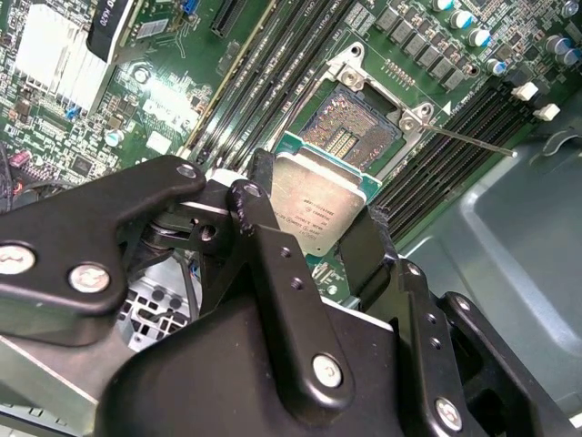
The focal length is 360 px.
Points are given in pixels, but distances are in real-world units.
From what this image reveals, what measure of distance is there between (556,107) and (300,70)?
145 millimetres

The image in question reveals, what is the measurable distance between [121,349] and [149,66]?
18.8 cm

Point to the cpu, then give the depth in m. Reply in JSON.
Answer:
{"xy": [318, 203], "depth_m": 0.148}

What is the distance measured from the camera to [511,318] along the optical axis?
17.5 cm

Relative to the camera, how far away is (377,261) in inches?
5.00

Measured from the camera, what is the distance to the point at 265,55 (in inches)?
7.93

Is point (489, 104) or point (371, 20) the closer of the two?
point (371, 20)

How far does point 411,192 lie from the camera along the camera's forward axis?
0.244 meters

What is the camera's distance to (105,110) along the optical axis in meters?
0.222

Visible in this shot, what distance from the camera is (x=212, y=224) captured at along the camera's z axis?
10.9 cm

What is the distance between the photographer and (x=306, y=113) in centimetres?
21.9

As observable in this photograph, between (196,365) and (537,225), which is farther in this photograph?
(537,225)

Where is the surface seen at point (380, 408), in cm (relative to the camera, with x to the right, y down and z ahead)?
(1.8, 3.8, 7.1)

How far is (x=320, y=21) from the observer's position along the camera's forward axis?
192 mm

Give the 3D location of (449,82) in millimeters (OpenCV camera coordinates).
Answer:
(93, -78, 209)

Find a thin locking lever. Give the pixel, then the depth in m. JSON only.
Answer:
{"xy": [472, 141], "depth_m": 0.228}

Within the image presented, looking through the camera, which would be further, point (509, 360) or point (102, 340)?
point (509, 360)

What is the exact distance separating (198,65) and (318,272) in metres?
0.172

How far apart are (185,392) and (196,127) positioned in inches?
7.58
